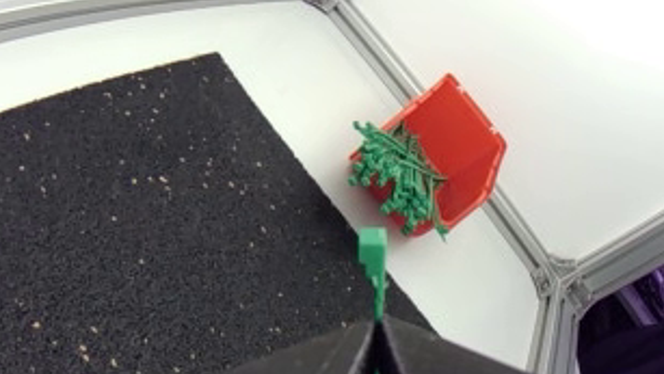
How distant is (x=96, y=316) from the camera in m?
0.299

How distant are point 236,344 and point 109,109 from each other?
22.8cm

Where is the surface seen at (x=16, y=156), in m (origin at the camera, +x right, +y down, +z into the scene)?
(-0.238, -0.024, 0.313)

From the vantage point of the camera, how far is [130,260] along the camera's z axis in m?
0.341

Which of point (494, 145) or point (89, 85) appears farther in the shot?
point (494, 145)

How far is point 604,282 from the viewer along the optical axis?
0.773 meters

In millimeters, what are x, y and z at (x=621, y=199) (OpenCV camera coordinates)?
(501, 21, 746)

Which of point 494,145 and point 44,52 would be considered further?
point 494,145

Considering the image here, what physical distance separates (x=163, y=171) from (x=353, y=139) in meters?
0.319

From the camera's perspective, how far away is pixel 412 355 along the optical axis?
0.234 ft

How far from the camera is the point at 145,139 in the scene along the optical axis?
0.412 metres

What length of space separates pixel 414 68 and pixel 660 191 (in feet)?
1.608

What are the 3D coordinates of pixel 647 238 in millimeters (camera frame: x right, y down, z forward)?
(541, 88, 715)

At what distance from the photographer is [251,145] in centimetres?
50.3

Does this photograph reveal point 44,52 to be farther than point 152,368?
Yes

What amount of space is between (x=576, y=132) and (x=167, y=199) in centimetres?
65.9

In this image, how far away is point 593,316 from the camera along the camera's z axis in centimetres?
112.8

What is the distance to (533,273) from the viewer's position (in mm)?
828

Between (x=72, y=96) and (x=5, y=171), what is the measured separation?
0.329 feet

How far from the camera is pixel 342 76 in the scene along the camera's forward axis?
0.746 metres

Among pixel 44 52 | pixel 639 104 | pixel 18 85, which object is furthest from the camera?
pixel 639 104

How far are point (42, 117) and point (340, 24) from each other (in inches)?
23.60

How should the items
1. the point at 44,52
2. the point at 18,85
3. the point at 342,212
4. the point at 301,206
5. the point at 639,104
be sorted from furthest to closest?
1. the point at 639,104
2. the point at 342,212
3. the point at 301,206
4. the point at 44,52
5. the point at 18,85
